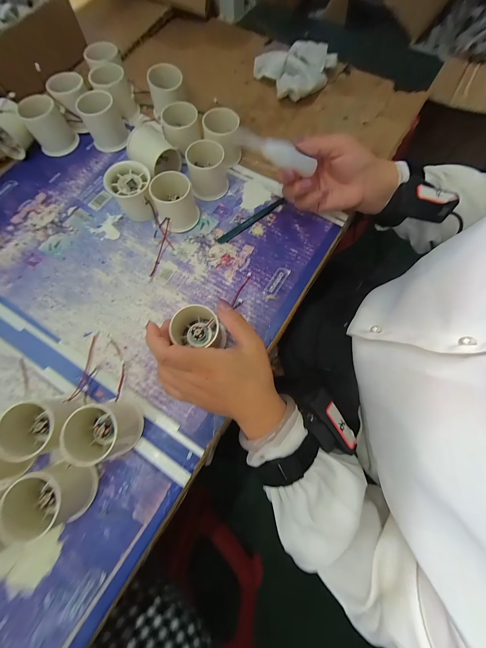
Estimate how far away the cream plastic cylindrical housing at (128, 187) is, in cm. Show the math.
Opposite edges: (131, 160), (131, 220)
Physical size: about 8.0 cm
Size in pixels = 220 - 160 = 60 px
Focal length: about 240 px
Depth = focal length * physical size / size in pixels = 240 * 8.0 / 60 = 32.0 cm
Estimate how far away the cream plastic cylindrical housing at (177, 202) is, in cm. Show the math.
Opposite edges: (164, 172), (186, 232)
Physical size: about 8.5 cm
Size in pixels = sqrt((186 - 164)^2 + (232 - 172)^2) = 64 px
Depth = focal length * physical size / size in pixels = 240 * 8.5 / 64 = 31.9 cm
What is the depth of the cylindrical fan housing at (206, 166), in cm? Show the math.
Opposite edges: (201, 139), (212, 201)
Physical size: about 8.8 cm
Size in pixels = sqrt((212 - 201)^2 + (201 - 139)^2) = 63 px
Depth = focal length * physical size / size in pixels = 240 * 8.8 / 63 = 33.5 cm
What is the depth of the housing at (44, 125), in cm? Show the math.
Opposite edges: (27, 97), (67, 154)
Physical size: about 10.3 cm
Size in pixels = sqrt((67 - 27)^2 + (154 - 97)^2) = 70 px
Depth = focal length * physical size / size in pixels = 240 * 10.3 / 70 = 35.3 cm
